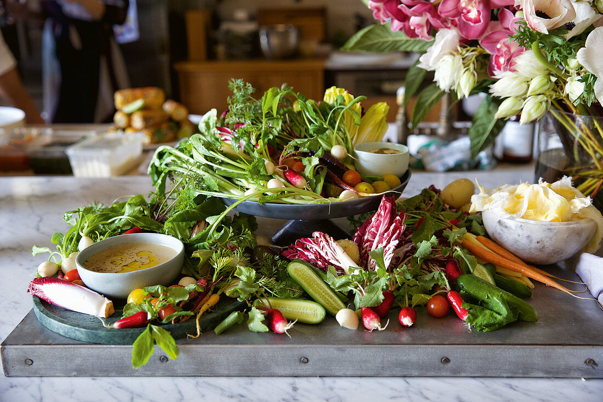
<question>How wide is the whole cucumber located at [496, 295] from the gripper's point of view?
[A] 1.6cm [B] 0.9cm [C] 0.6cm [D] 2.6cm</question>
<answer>[D] 2.6cm</answer>
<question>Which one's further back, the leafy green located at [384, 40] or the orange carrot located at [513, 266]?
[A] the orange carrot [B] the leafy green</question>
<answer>[B] the leafy green</answer>
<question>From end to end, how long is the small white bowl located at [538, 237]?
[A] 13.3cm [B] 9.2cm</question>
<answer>[A] 13.3cm</answer>
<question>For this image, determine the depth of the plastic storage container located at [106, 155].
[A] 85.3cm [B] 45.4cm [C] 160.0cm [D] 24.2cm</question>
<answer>[C] 160.0cm</answer>
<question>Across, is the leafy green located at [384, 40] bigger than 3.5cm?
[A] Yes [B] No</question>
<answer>[A] Yes</answer>
